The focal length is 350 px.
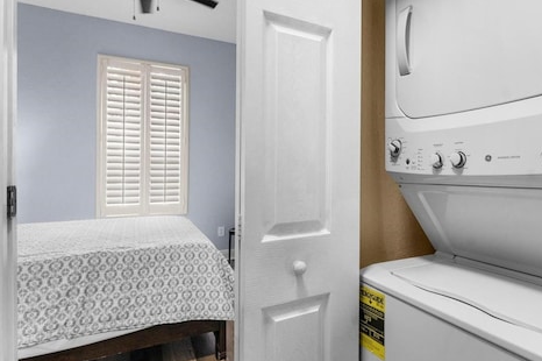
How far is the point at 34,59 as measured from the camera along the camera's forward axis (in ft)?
12.5

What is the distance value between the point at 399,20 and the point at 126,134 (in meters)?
3.62

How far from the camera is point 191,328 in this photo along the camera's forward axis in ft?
7.30

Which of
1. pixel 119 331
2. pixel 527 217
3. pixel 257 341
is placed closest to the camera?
pixel 527 217

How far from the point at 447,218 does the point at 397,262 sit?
270mm

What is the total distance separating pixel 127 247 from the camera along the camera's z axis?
7.20 ft

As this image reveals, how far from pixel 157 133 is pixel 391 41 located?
3526mm

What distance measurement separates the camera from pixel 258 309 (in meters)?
1.04

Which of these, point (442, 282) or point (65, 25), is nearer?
point (442, 282)

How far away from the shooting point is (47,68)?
3.85 m

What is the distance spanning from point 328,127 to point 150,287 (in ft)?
5.00

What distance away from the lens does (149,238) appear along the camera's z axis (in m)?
2.48

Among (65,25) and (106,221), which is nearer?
(106,221)

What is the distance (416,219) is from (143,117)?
3627 mm

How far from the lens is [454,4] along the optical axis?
37.5 inches

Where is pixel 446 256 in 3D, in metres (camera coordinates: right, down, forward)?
(0.66, 0.29, 1.26)

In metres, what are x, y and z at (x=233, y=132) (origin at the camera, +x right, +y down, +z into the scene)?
(-0.46, -0.62, 4.62)

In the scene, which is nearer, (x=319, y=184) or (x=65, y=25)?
(x=319, y=184)

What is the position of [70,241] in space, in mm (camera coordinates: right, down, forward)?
(-1268, 388, 2448)

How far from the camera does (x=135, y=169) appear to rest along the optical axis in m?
4.20

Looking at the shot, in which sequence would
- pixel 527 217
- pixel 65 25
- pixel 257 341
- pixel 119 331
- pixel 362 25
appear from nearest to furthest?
pixel 527 217 < pixel 257 341 < pixel 362 25 < pixel 119 331 < pixel 65 25

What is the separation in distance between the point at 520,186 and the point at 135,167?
3.99 metres

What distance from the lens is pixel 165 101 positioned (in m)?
4.29
